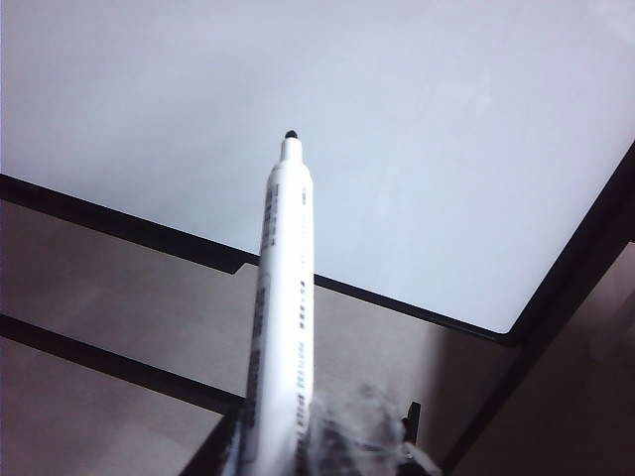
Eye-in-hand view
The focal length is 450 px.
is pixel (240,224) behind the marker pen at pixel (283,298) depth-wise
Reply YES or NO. YES
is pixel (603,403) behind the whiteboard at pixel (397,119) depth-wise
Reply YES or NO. YES
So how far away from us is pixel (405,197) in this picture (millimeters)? 431 mm from the camera.
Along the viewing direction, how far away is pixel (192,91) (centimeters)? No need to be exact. About 43 cm.
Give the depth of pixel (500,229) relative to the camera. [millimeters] 422 mm, roughly.
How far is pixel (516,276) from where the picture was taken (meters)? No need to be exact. The depth is 0.45 m.
